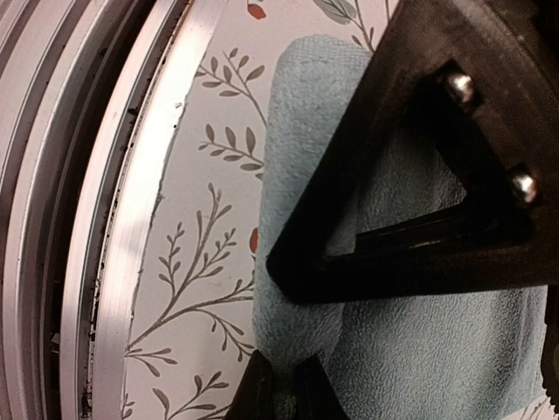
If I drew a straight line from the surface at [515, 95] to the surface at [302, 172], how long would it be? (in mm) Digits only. 62
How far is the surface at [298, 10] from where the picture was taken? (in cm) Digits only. 10.2
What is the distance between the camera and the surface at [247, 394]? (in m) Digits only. 0.066
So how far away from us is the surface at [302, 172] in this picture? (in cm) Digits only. 8.9
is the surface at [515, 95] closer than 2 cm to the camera No.
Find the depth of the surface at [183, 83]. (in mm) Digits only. 95
